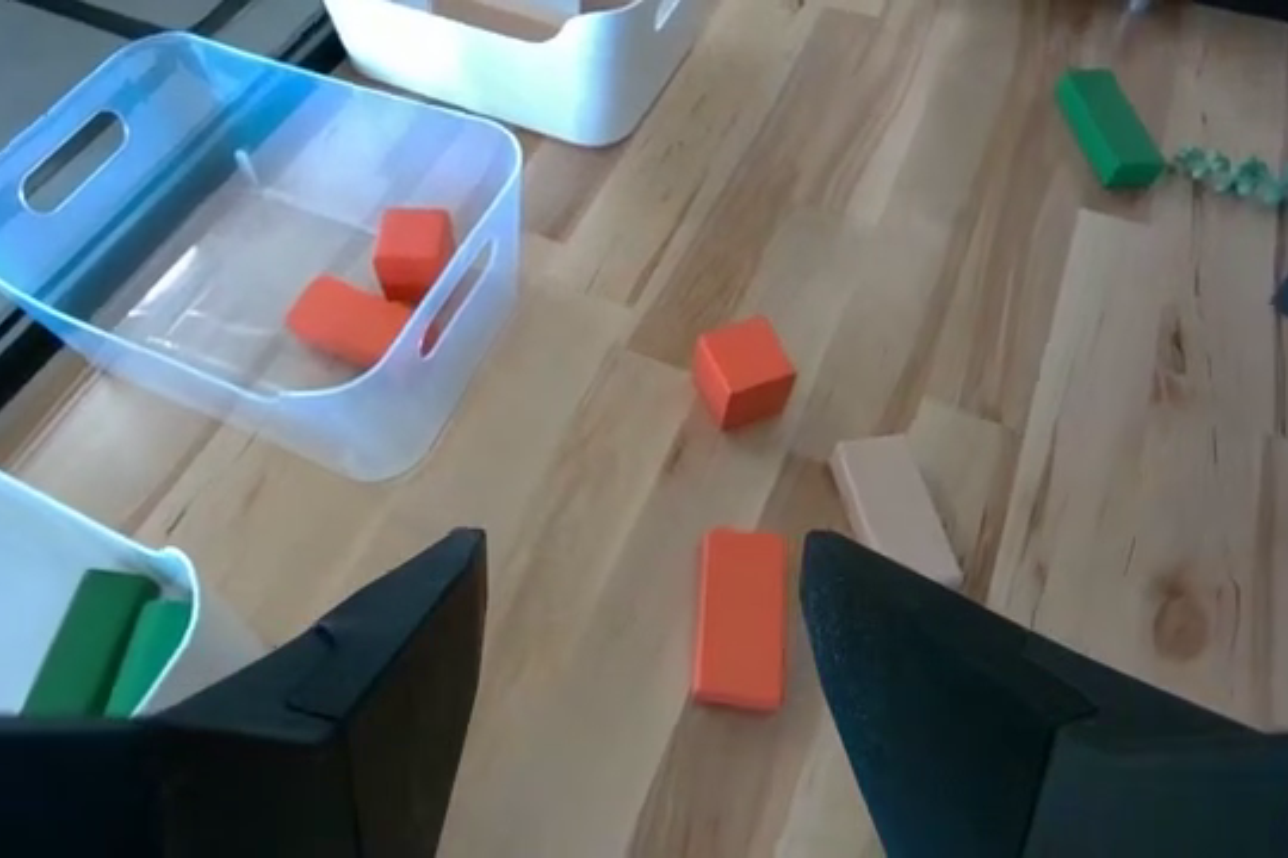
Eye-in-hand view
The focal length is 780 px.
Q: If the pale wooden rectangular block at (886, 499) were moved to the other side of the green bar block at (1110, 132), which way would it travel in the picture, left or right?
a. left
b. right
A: b
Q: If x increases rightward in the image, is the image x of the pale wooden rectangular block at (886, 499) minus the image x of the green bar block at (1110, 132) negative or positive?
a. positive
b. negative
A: b
